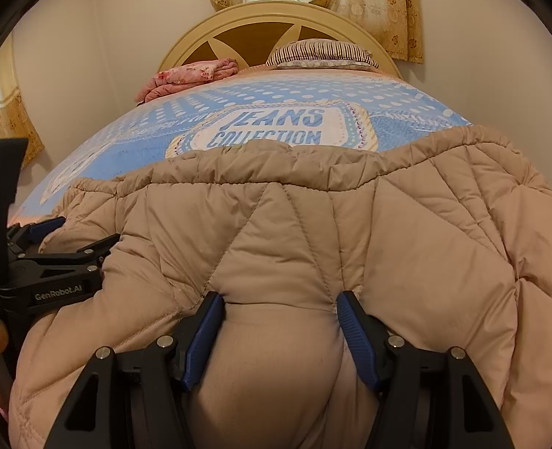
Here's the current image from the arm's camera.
[INFO] the spot at [315, 55] distance from lens (millimetres): 999
[INFO] 3D distance between the spot at [282, 238] and the spot at [298, 267] (millimetres): 16
[INFO] which farther the spot at [199, 186] vs the spot at [282, 238]: spot at [199, 186]
[INFO] less depth (the spot at [425, 104] vs the spot at [253, 92]): spot at [425, 104]
[INFO] lens-to-spot at [152, 178] distance (millimetres): 152
[INFO] the spot at [152, 178] / the spot at [199, 186] distance (millimetres): 51
[INFO] Distance (the spot at [253, 92], the spot at [425, 104]) (millimetres): 488
[INFO] camera-to-spot at [298, 267] distance (millimetres): 107
